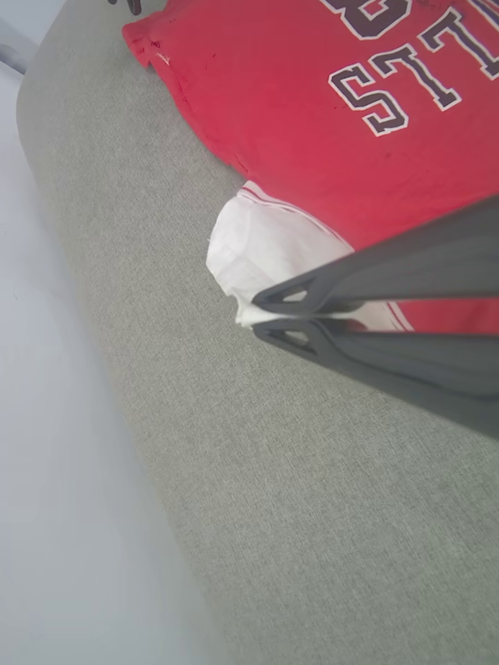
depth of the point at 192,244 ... 29.8 cm
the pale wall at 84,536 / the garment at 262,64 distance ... 52.7 cm
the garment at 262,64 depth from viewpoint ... 26.1 cm
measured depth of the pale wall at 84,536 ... 40.9 cm
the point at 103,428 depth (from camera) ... 49.7 cm
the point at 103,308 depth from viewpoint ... 37.7 cm
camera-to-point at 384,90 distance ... 21.7 cm
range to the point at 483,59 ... 19.4 cm
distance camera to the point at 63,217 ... 41.8 cm
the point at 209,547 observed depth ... 30.7 cm
